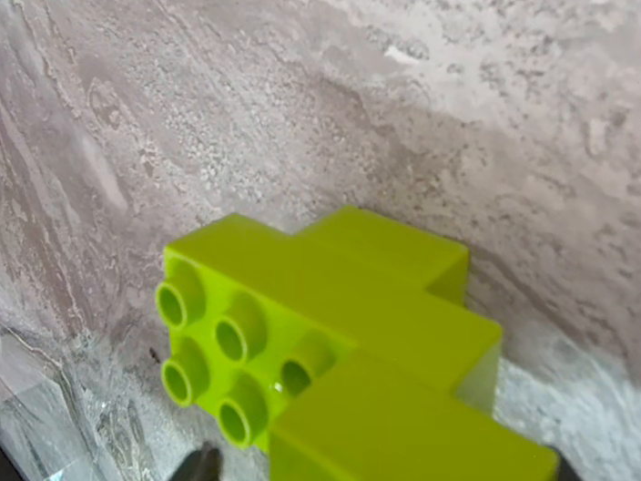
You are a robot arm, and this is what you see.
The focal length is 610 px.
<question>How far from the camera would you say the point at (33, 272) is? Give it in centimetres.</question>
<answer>31.3 centimetres.</answer>
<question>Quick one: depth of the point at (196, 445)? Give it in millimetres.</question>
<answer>239 millimetres.</answer>
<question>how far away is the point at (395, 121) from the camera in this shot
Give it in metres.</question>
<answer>0.128 metres.</answer>
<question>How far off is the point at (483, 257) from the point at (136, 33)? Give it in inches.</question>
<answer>5.0 inches.</answer>
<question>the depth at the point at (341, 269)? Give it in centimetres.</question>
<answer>11.5 centimetres.</answer>
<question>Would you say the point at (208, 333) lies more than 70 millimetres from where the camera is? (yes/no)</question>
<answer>Yes.</answer>
